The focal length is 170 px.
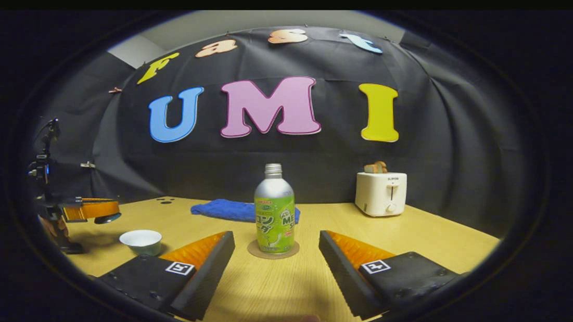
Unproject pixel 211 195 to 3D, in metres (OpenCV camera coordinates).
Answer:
(-0.325, 0.166, 0.654)

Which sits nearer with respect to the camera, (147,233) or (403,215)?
(147,233)

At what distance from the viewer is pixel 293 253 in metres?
0.267

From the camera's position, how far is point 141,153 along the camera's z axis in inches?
23.11

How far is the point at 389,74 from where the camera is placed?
59.5cm

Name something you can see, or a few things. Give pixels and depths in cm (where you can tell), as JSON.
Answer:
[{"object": "dark stand", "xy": [48, 190]}, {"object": "white toaster", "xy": [382, 192], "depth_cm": 44.0}, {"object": "round coaster", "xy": [274, 256], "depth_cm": 25.1}, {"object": "cup", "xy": [141, 242]}, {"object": "lid", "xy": [108, 218]}]

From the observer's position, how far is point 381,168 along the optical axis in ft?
1.776

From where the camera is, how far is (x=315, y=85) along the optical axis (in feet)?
2.017

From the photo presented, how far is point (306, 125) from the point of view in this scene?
623 millimetres

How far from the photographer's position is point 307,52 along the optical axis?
61.6 cm

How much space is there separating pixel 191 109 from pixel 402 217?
3.095 ft

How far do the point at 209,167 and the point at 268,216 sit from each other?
1.621ft

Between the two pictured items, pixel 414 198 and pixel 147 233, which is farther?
pixel 414 198

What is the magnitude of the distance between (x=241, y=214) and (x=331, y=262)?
0.404m

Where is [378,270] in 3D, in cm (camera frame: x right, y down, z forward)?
(5.6, 7.1, 6.6)

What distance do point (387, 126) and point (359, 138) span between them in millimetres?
155

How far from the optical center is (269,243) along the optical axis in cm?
25.6

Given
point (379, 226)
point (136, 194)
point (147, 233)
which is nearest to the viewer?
point (147, 233)
